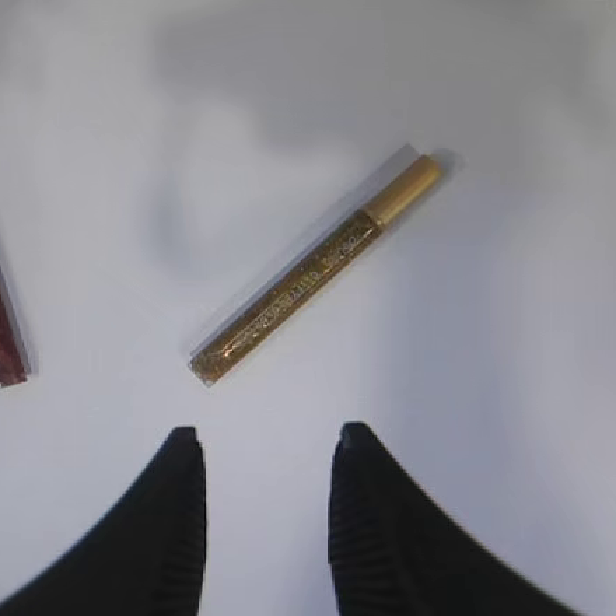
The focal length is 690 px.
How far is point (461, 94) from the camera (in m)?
0.274
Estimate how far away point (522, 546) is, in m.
0.306
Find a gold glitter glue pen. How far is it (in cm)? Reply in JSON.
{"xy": [346, 242], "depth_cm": 27.7}
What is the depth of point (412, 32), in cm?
27.1
